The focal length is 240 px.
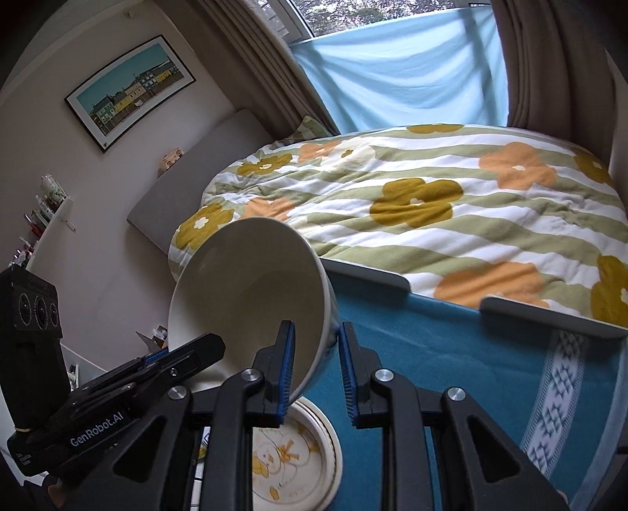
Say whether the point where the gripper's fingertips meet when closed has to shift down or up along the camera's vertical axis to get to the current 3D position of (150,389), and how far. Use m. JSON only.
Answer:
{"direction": "down", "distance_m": 0.022}

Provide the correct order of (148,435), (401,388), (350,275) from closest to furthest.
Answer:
(148,435)
(401,388)
(350,275)

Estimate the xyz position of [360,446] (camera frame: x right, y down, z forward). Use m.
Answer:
(0.052, 0.209, 0.230)

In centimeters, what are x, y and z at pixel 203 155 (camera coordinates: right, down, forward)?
(-68.7, -69.8, 125.0)

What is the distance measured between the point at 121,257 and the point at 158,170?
56.5cm

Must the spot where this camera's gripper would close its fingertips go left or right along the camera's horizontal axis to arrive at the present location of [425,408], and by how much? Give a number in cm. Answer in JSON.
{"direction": "right", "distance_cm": 3.4}

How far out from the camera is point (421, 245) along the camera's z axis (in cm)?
54.6

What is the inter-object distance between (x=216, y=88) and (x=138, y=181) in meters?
0.93

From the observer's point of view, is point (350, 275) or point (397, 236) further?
point (397, 236)

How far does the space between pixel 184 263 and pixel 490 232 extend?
44.68 inches

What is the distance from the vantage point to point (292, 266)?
0.495 ft

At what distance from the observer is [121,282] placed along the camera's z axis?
1057mm

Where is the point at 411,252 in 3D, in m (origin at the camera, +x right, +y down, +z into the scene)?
(0.227, -0.041, 0.549)

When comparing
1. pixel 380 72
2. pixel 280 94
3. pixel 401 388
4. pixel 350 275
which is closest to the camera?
pixel 401 388

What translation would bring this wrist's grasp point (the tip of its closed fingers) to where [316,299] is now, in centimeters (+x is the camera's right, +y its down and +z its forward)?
(-0.1, -1.9, 1.1)

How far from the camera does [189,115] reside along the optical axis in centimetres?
123.2

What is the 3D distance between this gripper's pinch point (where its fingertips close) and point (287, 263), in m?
0.05

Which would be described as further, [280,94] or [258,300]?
[280,94]

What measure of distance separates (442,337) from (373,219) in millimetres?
487

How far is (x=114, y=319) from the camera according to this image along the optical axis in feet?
3.35

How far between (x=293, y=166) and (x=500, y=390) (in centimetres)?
115.7

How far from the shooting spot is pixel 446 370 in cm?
24.1

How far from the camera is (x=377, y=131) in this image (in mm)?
1007

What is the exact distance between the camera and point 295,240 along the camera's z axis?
0.13 meters

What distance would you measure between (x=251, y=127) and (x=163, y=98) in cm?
68.5

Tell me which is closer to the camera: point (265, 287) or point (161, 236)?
point (265, 287)

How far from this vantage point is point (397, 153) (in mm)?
846
